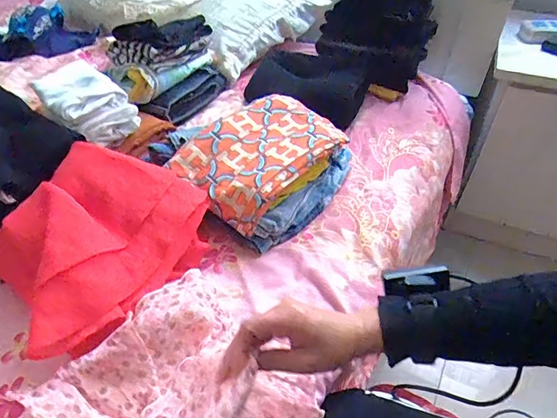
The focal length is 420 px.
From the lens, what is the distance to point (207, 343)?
1.569 ft

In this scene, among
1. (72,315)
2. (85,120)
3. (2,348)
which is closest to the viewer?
(72,315)

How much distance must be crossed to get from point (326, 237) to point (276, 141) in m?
0.17

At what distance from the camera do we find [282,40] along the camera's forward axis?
1.00m

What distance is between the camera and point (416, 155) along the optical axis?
0.81 m

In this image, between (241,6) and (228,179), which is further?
(241,6)

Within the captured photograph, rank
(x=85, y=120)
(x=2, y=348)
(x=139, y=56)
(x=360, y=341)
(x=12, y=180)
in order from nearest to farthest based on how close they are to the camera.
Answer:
(x=360, y=341), (x=2, y=348), (x=12, y=180), (x=85, y=120), (x=139, y=56)

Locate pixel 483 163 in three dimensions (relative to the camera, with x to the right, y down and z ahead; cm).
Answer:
(51.7, -11.5, 106.5)

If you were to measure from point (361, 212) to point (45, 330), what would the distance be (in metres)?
0.48

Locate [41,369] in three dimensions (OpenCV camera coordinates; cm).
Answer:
(-27.4, 18.5, 48.9)

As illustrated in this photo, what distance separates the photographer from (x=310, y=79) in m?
0.91

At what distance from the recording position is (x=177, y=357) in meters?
0.47

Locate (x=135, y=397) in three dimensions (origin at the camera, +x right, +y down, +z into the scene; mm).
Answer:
(-151, 200, 448)

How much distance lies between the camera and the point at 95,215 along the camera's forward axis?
1.763 ft

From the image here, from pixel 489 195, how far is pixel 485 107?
0.26 m

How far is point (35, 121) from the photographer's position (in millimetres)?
630

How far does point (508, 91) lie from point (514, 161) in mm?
219

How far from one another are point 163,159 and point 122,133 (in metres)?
0.08

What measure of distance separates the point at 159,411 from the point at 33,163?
0.40 meters

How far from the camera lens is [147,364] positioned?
46.4cm

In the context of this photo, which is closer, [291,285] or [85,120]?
[291,285]

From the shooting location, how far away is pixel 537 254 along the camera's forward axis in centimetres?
120.9
